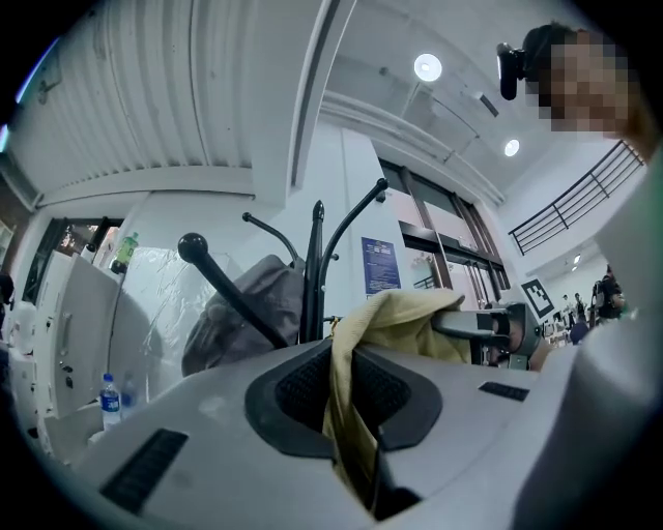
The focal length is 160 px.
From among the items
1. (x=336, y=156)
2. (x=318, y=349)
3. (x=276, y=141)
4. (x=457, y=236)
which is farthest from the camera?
(x=457, y=236)

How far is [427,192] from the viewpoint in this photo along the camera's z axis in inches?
113.43

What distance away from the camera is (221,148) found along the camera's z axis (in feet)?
2.80

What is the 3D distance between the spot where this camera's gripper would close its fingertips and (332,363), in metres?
0.02

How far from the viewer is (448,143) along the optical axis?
2.36 m

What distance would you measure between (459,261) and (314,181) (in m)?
2.37

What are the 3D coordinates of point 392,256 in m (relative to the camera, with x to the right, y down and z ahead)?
(0.459, -0.068, 1.208)

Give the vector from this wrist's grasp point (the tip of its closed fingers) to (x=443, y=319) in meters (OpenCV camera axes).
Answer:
(0.118, 0.010, 0.044)

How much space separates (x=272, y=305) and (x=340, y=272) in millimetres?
836

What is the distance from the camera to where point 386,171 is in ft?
9.03

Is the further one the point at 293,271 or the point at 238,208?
the point at 238,208

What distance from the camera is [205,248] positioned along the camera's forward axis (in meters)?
0.09

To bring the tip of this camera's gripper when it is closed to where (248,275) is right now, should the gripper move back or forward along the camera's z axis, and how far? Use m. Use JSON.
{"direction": "forward", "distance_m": 0.057}

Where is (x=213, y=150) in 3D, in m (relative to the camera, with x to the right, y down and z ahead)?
(-0.918, -0.870, 0.853)

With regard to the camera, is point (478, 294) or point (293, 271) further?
point (478, 294)

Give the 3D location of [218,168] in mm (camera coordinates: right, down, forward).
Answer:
(-946, -785, 976)

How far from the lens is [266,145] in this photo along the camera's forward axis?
692 millimetres

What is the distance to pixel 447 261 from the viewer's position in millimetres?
1801

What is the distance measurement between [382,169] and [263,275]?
3.35 meters

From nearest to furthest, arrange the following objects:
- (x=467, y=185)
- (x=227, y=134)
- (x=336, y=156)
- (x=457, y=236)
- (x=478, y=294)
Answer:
1. (x=227, y=134)
2. (x=336, y=156)
3. (x=478, y=294)
4. (x=457, y=236)
5. (x=467, y=185)

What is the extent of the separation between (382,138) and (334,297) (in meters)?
3.15

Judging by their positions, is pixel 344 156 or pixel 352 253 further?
pixel 344 156

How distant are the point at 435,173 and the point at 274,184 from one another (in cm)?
365.3

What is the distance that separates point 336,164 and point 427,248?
5.197 ft

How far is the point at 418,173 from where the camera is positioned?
2942mm

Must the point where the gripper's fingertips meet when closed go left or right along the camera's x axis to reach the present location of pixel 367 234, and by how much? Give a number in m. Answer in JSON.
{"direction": "right", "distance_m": 0.254}

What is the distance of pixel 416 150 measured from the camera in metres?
2.64
